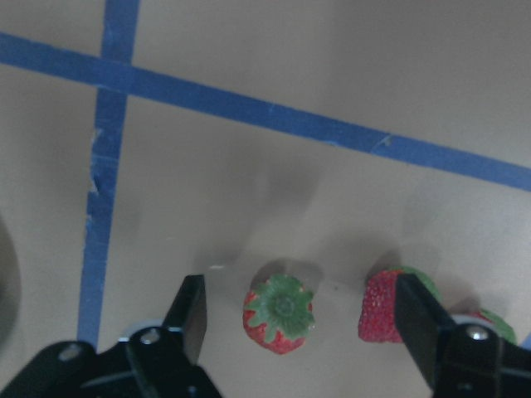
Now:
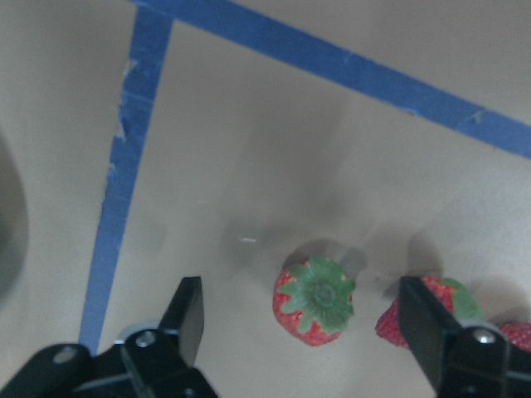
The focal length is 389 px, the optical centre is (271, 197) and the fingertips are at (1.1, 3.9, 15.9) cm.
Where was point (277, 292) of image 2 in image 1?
[244, 309]
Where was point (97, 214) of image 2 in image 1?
[80, 260]
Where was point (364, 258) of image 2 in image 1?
[320, 270]
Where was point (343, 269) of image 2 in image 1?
[300, 282]
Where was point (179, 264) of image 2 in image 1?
[157, 297]
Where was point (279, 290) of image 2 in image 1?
[245, 308]
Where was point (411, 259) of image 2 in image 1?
[362, 265]
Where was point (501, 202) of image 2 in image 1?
[425, 208]
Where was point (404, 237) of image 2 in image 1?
[351, 247]
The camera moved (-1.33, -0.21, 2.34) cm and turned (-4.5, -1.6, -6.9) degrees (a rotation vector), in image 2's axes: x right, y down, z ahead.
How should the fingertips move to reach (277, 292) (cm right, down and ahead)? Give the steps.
Match in image 1: (244, 309)
Lens distortion: small
Corrected for the turn = (244, 309) rotated by (4.5, 1.6, 6.9) degrees = (244, 273)
Parallax in x = 244 − 277 = -33 px
Pixels from centre = 244 − 271 = -27 px
Depth = (focal length × move right − pixels from centre × move ahead) ÷ parallax = (389 × (-1.33) − (-27) × 2.34) ÷ (-33) = (-517.37 − (-63.18)) ÷ (-33) = -454.19 ÷ (-33) = 13.8 cm
Right of the camera = (x − centre x) × depth ÷ focal length = (277 − 271) × 13.8 ÷ 389 = 0.2 cm
Down from the camera = (y − centre y) × depth ÷ focal length = (292 − 197) × 13.8 ÷ 389 = 3.4 cm
Offset = (right, down, depth) − fingertips = (0.2, 3.4, 13.8) − (1.1, 3.9, 15.9) = (-0.9, -0.5, -2.1) cm
Between the fingers? yes
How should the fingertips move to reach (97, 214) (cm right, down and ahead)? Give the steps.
Match in image 1: (80, 260)
Lens distortion: small
Corrected for the turn = (80, 260) rotated by (4.5, 1.6, 6.9) degrees = (90, 206)
Parallax in y = 206 − 214 = -8 px, too small to triangulate
Depth by eye ≈ 14.1 cm
Right of the camera = (x − centre x) × depth ÷ focal length = (97 − 271) × 14.1 ÷ 389 = -6.3 cm
Down from the camera = (y − centre y) × depth ÷ focal length = (214 − 197) × 14.1 ÷ 389 = 0.6 cm
Offset = (right, down, depth) − fingertips = (-6.3, 0.6, 14.1) − (1.1, 3.9, 15.9) = (-7.4, -3.3, -1.8) cm
Between the fingers? no
